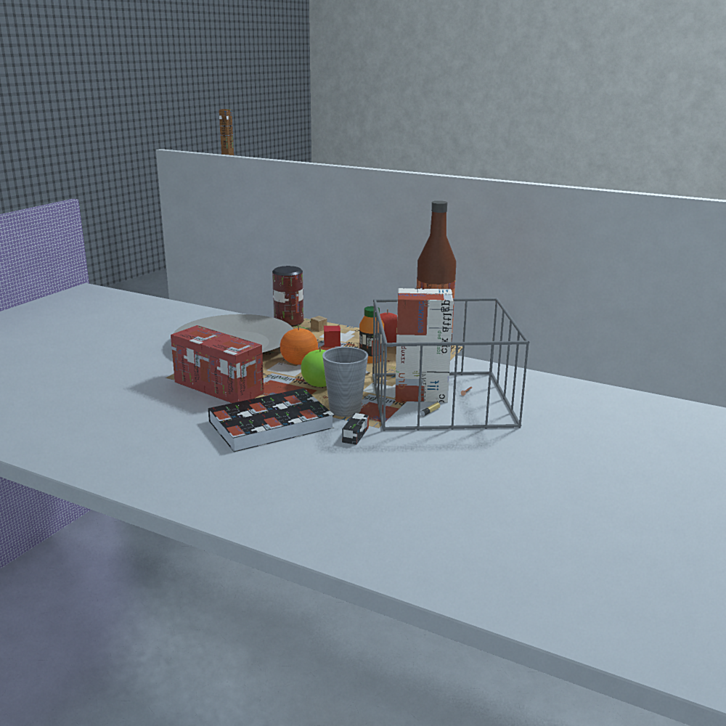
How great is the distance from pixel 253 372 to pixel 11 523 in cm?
97.4

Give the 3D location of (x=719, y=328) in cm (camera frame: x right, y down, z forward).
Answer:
(74.4, -7.2, 164.8)

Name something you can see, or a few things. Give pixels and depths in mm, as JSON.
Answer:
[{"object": "cup", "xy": [345, 379], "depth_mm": 1292}, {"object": "battery", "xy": [430, 409], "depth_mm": 1337}]

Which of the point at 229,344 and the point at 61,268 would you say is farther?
the point at 61,268

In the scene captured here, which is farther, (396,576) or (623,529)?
(623,529)

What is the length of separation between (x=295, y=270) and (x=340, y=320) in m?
0.403

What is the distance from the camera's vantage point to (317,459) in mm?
1194

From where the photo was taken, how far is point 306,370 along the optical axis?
1.411 m

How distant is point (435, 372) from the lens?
1361 mm

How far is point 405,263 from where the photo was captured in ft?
6.374

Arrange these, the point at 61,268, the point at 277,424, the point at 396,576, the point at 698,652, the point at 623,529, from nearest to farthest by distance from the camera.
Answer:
1. the point at 698,652
2. the point at 396,576
3. the point at 623,529
4. the point at 277,424
5. the point at 61,268

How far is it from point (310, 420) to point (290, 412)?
4.4cm

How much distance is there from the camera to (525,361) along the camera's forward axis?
4.100ft

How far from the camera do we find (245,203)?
210.8cm

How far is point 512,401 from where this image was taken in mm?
1337

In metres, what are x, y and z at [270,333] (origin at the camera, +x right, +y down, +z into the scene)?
(-0.196, -0.062, 1.671)

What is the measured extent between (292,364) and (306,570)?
0.637 m

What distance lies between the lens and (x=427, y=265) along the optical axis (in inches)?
59.64
